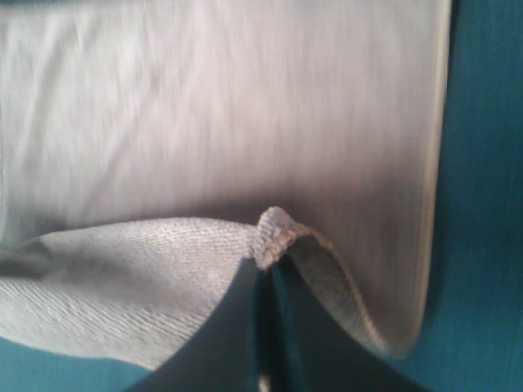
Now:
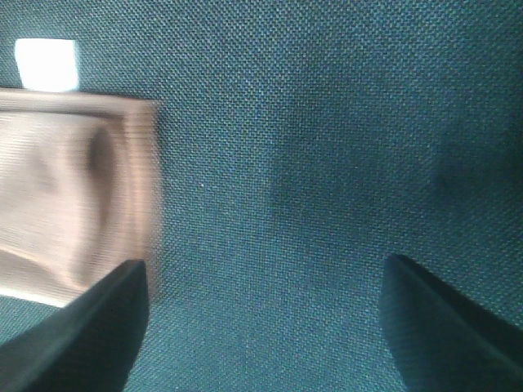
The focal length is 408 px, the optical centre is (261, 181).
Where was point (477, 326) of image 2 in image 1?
on the gripper
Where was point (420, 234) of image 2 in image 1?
out of view
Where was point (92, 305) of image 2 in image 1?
on the gripper
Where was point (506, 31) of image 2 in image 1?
out of view
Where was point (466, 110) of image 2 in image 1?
out of view
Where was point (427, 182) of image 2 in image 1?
out of view
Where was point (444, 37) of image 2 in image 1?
out of view
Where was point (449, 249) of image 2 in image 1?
out of view
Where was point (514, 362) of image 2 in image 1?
on the gripper
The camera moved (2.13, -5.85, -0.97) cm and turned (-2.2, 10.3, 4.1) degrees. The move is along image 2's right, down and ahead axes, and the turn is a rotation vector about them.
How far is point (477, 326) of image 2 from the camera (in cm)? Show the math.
Match in image 1: it moves with the camera, so can't triangulate
Depth ≈ 8.0 cm
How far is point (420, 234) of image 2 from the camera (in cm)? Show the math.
Match in image 1: out of view, so can't triangulate
Depth ≈ 16.5 cm
